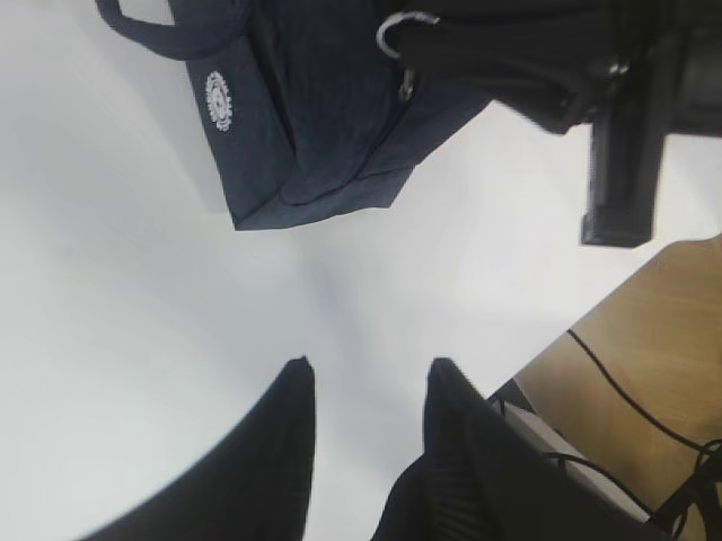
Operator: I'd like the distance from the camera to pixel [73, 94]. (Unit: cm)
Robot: The depth is 38.6 cm.
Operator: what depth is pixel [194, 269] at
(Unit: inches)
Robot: 15.6 in.
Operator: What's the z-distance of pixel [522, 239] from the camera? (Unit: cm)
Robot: The depth is 46.2 cm.
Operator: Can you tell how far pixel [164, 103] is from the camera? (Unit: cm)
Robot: Around 40.0 cm.
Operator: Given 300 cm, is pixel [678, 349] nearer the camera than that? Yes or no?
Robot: yes
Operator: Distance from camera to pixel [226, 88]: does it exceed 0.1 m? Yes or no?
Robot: yes
